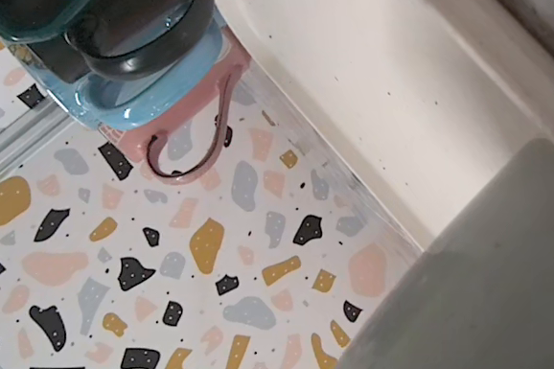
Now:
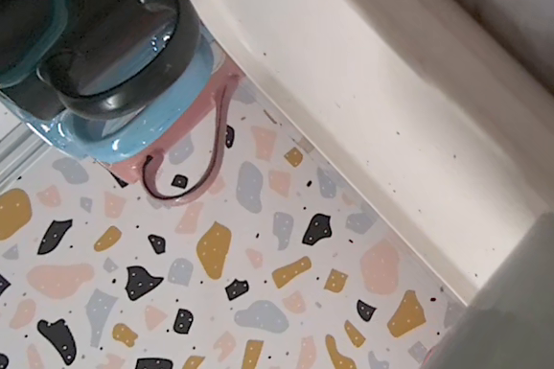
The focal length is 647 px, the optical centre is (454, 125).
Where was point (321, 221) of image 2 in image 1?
[312, 223]
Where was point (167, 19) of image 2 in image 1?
out of view
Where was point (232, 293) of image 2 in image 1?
[222, 288]
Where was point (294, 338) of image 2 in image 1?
[281, 335]
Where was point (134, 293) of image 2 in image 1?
[126, 284]
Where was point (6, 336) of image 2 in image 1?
out of view
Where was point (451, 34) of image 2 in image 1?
out of view
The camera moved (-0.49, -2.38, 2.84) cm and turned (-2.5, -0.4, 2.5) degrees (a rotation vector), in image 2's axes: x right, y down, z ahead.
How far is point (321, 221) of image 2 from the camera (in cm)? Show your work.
Same point in image 1: (312, 223)
Lens distortion: small, but non-square pixels can throw off triangulation
Depth by eye: about 82.7 cm
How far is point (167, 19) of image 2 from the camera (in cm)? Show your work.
Same point in image 1: out of view, so can't triangulate
Depth by eye: about 28.9 cm
